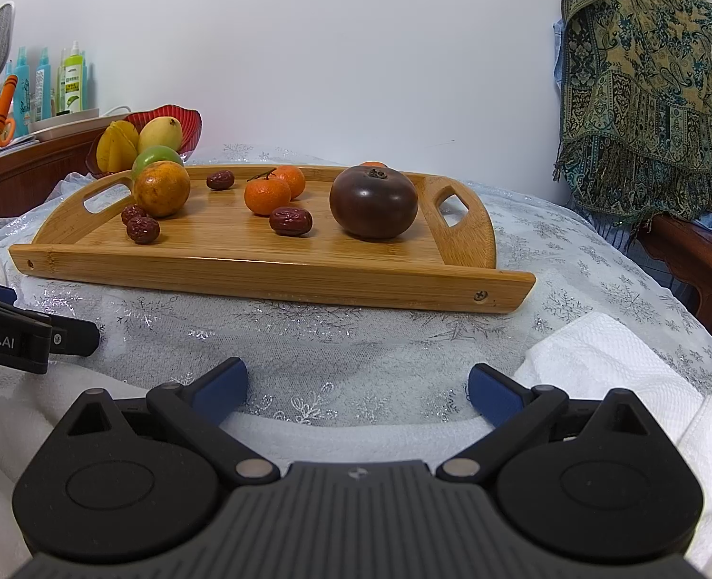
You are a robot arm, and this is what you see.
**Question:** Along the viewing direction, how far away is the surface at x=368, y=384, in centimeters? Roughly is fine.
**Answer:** Its depth is about 15 cm.

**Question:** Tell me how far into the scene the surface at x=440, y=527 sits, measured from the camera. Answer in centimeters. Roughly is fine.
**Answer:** The depth is 4 cm.

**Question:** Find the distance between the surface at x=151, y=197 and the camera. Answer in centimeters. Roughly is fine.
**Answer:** I'd estimate 25 cm.

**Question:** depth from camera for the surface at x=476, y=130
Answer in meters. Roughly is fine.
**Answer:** It's about 0.63 m away.

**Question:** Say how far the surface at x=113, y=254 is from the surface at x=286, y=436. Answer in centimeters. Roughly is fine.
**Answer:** It's about 15 cm.

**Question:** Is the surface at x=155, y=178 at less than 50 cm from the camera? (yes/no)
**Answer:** yes

